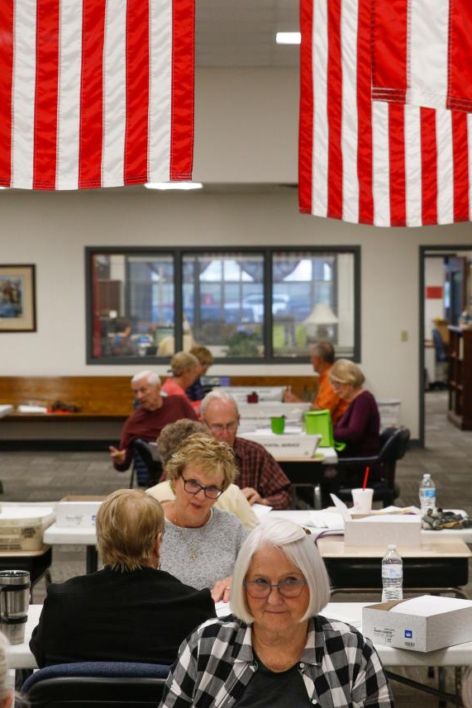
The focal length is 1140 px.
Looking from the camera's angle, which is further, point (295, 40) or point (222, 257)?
point (222, 257)

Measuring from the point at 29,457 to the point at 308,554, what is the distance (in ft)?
37.6

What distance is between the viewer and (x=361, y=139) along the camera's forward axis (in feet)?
19.6

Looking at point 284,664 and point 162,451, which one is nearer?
point 284,664

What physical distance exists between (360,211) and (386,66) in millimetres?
2489

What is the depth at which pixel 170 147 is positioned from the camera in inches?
168

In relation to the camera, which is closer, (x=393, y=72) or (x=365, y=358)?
(x=393, y=72)

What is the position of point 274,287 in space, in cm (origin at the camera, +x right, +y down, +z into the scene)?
(49, -85, 1477)

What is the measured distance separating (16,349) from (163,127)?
1087 cm

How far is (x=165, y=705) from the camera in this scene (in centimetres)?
280

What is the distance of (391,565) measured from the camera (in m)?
4.01

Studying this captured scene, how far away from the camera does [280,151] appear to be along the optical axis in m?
12.0

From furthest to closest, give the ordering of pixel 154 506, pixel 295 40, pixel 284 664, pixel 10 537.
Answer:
pixel 295 40, pixel 10 537, pixel 154 506, pixel 284 664

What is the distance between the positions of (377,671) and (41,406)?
1201 centimetres

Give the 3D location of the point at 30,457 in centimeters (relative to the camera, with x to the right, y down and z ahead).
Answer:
(-250, 126, 1404)

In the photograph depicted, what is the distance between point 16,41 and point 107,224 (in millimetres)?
10327

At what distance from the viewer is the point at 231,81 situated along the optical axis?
1185 centimetres

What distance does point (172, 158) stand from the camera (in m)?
4.24

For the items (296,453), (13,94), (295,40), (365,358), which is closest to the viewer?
(13,94)

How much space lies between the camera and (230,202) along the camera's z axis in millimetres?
14554

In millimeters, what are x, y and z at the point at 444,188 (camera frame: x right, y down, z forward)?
(1123, -891, 6134)

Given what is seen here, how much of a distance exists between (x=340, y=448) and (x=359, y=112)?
3.14 metres

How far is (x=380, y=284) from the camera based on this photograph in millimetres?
14521
